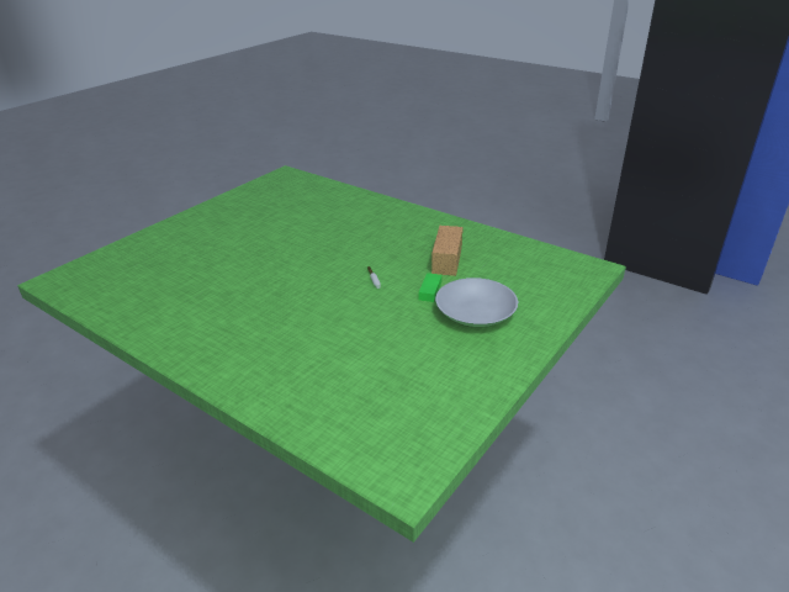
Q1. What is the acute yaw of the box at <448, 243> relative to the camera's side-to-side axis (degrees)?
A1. 79

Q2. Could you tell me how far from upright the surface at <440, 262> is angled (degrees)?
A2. 0

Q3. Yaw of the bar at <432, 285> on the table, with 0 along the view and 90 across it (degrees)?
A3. 16

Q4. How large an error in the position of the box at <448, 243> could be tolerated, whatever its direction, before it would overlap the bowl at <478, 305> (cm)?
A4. 5.1

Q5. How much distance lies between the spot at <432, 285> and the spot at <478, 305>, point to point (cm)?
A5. 8.7

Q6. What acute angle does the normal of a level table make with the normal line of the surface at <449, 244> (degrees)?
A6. 0

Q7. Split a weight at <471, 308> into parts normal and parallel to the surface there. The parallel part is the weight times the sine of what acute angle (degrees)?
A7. 0

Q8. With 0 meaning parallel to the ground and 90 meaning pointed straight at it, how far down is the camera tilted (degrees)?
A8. 34

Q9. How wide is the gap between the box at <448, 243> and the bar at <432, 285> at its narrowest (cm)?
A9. 2.3

